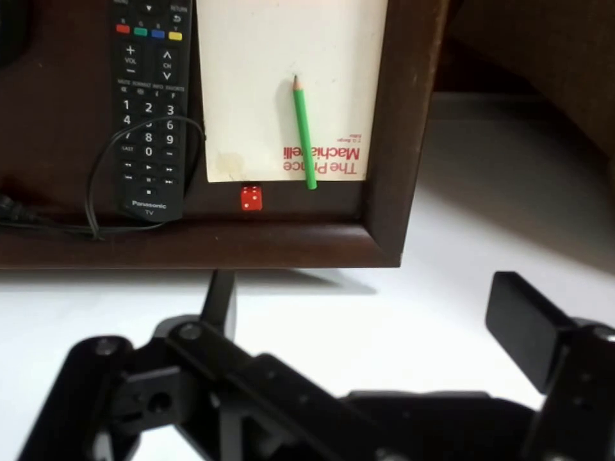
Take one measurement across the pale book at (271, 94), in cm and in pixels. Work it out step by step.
Actual size: about 12.4 cm
Edges: (202, 94), (375, 94)
Size in pixels = 375 - 202 = 173 px
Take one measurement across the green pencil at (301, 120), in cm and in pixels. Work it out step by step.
Actual size: about 8.6 cm
Edges: (295, 75), (312, 189)
Size in pixels = sqrt((312 - 295)^2 + (189 - 75)^2) = 115 px
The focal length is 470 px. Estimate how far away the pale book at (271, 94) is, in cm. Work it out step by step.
Depth = focal length * actual size / size in pixels = 470 * 12.4 / 173 = 33.7 cm
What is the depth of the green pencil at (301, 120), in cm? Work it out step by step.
Depth = focal length * actual size / size in pixels = 470 * 8.6 / 115 = 35.1 cm
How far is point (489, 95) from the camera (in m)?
1.02
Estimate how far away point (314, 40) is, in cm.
32.2
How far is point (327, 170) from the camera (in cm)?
36.6
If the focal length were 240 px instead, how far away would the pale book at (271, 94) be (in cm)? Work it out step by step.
Depth = focal length * actual size / size in pixels = 240 * 12.4 / 173 = 17.2 cm
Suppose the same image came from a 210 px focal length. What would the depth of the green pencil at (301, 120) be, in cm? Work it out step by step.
Depth = focal length * actual size / size in pixels = 210 * 8.6 / 115 = 15.7 cm
